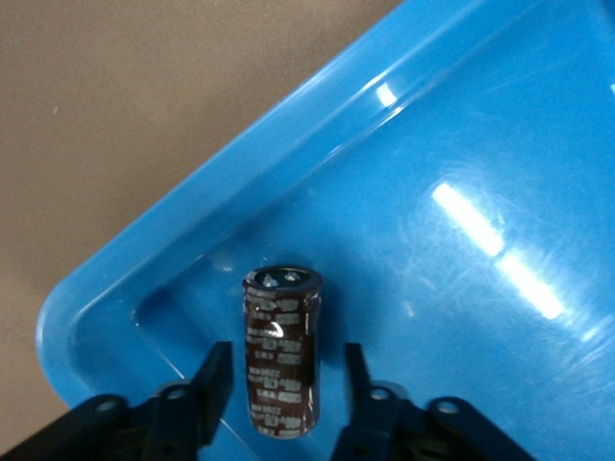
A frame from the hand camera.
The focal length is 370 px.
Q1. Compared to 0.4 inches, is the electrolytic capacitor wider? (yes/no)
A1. Yes.

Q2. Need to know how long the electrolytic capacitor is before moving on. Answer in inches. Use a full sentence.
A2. From one end to the other, the electrolytic capacitor is roughly 2.6 inches.

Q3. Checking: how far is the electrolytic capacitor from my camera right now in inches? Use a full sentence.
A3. Judging by eye, the electrolytic capacitor is 5.2 inches from the camera.

